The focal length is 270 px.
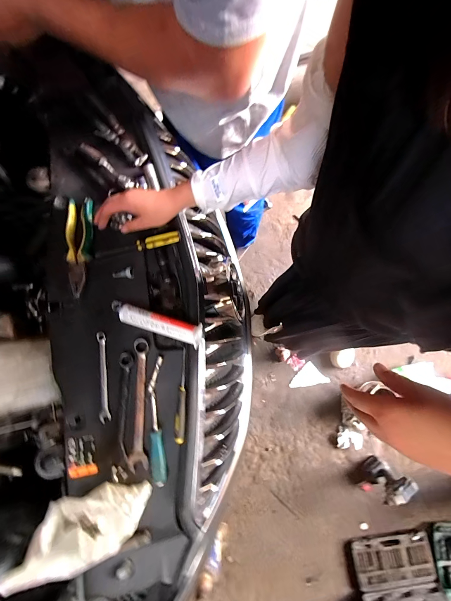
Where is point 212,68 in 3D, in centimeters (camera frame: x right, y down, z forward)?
(-1.6, -28.9, 33.1)

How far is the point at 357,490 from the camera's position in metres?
1.28

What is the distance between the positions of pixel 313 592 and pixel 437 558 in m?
0.57

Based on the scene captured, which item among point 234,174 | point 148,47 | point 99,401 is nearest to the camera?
point 148,47

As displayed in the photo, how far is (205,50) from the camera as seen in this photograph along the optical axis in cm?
31.4

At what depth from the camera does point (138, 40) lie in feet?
1.08

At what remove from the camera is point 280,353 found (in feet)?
4.48

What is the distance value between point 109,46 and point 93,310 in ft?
1.28

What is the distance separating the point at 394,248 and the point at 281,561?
157.8 cm

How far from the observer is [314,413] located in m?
1.34

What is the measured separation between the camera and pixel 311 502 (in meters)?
1.27

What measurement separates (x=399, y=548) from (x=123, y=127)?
191.2cm

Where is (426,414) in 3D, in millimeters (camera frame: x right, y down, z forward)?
(184, 104, 243)

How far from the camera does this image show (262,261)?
144.6cm

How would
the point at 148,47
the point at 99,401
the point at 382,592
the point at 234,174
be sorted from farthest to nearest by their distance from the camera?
the point at 382,592, the point at 99,401, the point at 234,174, the point at 148,47

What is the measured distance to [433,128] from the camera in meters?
0.17

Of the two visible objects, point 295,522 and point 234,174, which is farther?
point 295,522

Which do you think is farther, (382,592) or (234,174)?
(382,592)

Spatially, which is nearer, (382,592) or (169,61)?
(169,61)

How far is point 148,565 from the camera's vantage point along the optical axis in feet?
1.48

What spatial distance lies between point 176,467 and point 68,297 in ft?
1.21

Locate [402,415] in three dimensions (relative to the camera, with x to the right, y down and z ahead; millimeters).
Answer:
(168, 110, 254)

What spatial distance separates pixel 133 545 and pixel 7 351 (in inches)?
17.48
